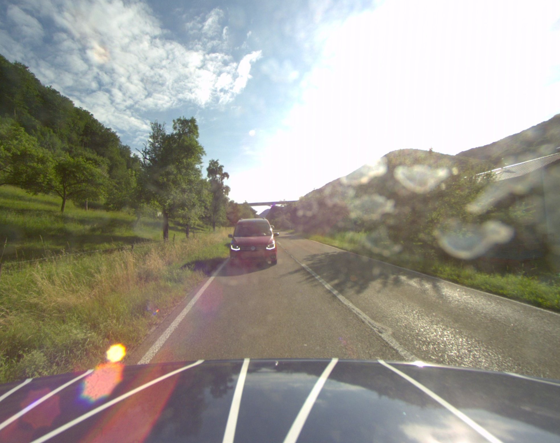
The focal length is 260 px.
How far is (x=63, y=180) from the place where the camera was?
1923cm

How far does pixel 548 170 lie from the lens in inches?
1039

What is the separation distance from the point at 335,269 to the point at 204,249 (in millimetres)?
8025

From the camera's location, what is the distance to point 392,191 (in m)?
16.1

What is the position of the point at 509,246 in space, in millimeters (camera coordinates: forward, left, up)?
(17561, -13566, -1548)

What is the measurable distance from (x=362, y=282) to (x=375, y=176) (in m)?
8.93

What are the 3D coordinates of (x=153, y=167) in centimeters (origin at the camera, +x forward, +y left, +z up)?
(1375, 707, 301)

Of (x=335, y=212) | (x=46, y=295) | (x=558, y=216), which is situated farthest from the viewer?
(x=335, y=212)

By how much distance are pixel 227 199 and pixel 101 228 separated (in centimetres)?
1810

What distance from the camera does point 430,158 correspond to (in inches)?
643

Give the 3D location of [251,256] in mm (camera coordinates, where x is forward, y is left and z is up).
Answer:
(9249, 1095, -1243)

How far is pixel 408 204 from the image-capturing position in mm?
14852

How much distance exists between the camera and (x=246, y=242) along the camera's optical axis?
9.68 metres

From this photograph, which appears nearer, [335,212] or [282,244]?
[282,244]

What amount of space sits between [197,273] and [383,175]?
12.3 m

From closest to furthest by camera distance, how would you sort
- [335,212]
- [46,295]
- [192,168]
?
[46,295] → [192,168] → [335,212]

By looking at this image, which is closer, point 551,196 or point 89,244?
point 89,244

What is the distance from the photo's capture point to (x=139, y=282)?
702 centimetres

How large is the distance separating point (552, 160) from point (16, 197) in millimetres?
52860

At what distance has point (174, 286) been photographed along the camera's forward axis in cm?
671

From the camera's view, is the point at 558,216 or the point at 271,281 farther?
the point at 558,216

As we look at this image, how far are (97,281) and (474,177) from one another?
1183 inches

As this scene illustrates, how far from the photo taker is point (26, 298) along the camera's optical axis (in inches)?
200
